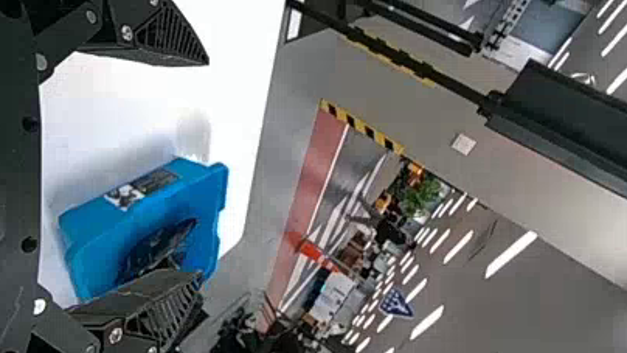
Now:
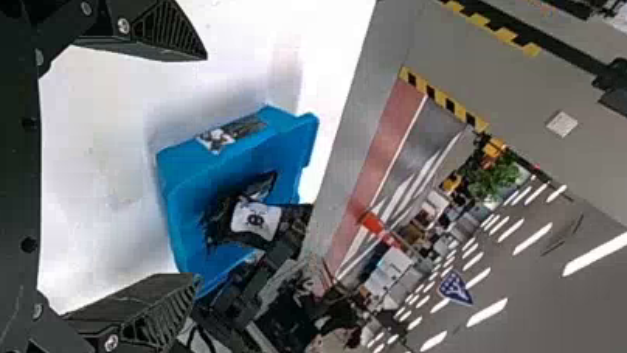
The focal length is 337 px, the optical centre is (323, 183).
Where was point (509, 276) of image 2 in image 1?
[443, 284]
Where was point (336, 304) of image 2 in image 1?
[281, 337]
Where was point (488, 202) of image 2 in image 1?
[417, 217]
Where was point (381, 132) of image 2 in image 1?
[309, 159]
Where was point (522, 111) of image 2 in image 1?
[430, 134]
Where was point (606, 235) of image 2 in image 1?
[514, 236]
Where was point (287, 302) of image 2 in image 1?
[230, 344]
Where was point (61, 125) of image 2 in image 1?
out of view
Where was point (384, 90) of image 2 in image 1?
[307, 122]
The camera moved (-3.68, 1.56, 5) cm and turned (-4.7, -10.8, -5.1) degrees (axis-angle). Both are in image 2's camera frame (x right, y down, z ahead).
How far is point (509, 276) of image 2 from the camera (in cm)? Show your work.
Same point in image 1: (443, 284)
Lens distortion: small
Without the rotation = (443, 284) rotated by (4.7, 10.8, 5.1) degrees = (507, 276)
Parallax in x = 507 − 509 = -2 px, too small to triangulate
Depth by eye ≈ 569.8 cm
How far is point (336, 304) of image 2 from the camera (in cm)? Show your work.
Same point in image 1: (281, 337)
Lens distortion: small
Without the rotation = (281, 337) rotated by (4.7, 10.8, 5.1) degrees = (333, 302)
Parallax in x = 333 − 336 = -3 px, too small to triangulate
Depth by eye ≈ 441.9 cm
